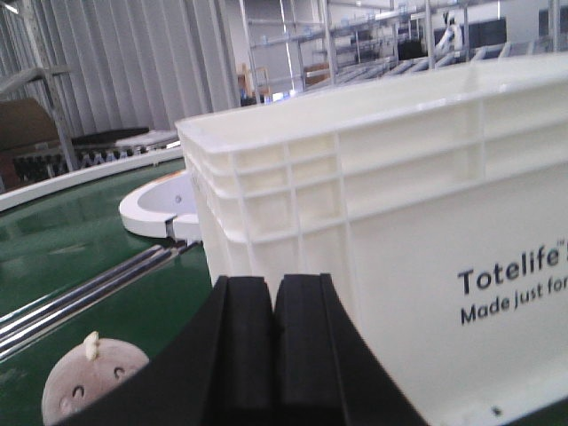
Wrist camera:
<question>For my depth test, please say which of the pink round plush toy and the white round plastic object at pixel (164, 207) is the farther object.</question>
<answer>white round plastic object</answer>
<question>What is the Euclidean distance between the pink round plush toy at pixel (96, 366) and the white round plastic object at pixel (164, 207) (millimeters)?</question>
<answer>818</answer>
